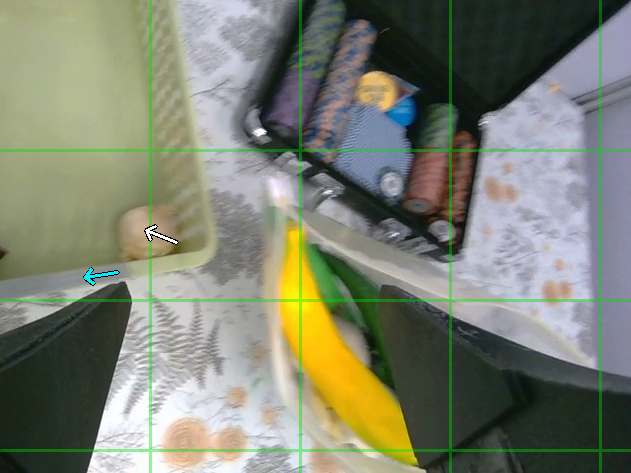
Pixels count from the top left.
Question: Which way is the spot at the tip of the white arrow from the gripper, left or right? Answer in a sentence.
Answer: That's left.

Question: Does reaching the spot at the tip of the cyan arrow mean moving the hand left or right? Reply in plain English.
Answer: Left for the spot at the tip of the cyan arrow.

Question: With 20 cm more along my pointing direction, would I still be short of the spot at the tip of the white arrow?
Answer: nope

